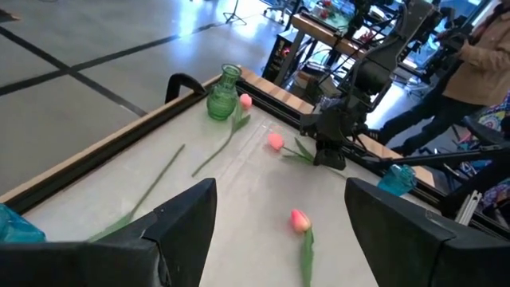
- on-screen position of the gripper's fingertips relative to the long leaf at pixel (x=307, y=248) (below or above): above
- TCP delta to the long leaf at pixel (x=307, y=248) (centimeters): 7.7 to the right, 27.3 down and 27.3 forward
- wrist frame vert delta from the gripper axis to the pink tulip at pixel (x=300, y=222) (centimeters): 24.1 down
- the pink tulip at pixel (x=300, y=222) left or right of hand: right
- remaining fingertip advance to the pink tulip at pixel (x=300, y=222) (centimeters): 30.6
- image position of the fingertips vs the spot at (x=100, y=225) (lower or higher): higher
